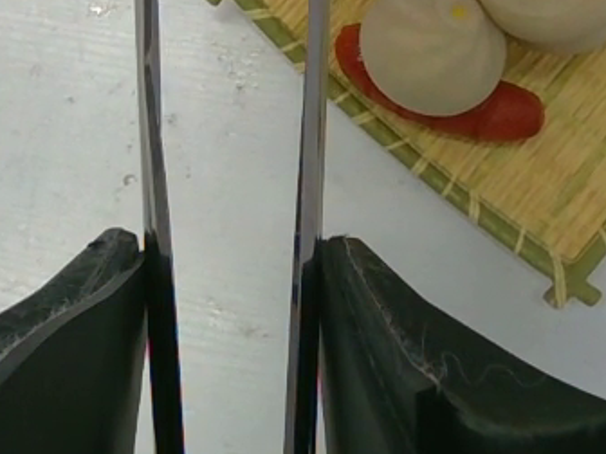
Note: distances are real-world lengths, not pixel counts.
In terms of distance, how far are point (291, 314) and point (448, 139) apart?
10.7 cm

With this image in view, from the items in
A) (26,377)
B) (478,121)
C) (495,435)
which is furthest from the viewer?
(478,121)

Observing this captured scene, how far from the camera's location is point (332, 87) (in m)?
0.351

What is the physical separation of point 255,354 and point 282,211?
67 mm

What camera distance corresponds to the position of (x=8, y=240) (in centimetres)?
36.1

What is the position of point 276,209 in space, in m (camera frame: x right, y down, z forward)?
(-0.013, -0.008, 0.365)

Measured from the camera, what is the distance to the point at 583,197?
1.170ft

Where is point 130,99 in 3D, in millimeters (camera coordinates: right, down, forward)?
(-80, -59, 356)

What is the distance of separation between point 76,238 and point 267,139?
0.101 m

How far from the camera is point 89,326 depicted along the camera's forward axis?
0.095 meters

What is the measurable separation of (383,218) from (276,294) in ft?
0.198

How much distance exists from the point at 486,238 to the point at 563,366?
6.9 cm

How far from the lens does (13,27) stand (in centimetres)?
35.0

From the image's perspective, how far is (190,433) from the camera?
0.374 m

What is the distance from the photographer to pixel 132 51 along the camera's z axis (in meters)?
0.354

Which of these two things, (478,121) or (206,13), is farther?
(206,13)

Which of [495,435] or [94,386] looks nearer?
[495,435]

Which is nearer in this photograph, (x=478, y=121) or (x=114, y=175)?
(x=478, y=121)

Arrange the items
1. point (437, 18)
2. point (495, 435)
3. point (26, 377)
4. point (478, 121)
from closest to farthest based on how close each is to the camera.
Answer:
point (495, 435) → point (26, 377) → point (437, 18) → point (478, 121)

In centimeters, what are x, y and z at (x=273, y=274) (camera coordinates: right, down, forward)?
(-1.5, 2.1, 36.8)

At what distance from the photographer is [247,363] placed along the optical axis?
1.220ft

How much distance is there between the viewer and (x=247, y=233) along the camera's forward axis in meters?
0.365

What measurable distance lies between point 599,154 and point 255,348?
0.588 ft
